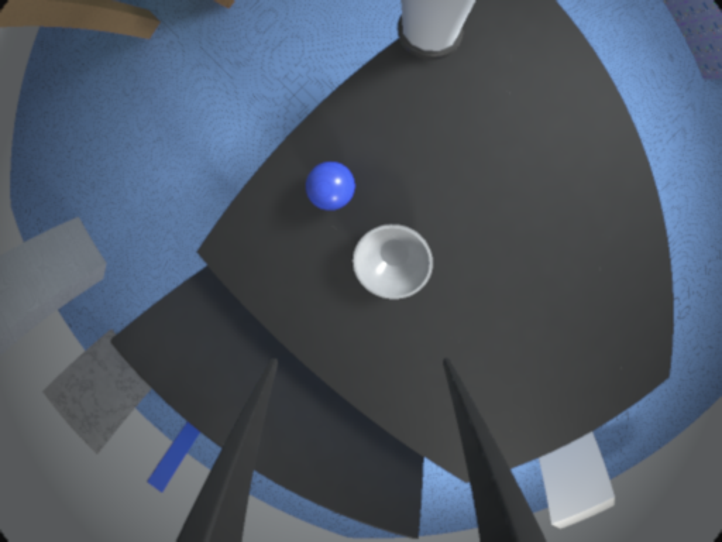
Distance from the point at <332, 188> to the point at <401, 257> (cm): 15.7 cm
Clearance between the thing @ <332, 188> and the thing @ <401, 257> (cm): 5.0 cm
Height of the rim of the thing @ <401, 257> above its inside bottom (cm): 4.2 cm
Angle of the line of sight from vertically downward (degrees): 27 deg
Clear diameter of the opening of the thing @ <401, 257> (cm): 10.5 cm
